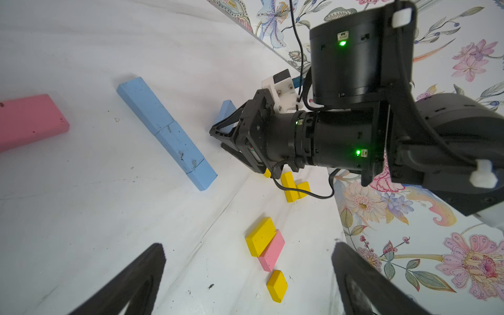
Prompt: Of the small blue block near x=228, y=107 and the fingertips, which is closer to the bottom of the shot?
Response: The fingertips.

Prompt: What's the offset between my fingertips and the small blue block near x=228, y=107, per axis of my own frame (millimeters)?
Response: 36 millimeters left, 17 millimeters up, 241 millimeters forward.

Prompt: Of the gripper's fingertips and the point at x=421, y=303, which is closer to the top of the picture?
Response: The gripper's fingertips.

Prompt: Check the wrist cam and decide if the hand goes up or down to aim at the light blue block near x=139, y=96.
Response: Up.

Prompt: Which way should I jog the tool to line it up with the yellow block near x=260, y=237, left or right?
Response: Right.

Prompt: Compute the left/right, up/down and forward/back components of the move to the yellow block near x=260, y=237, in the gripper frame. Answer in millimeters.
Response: 16 millimeters right, 153 millimeters down, 134 millimeters forward.

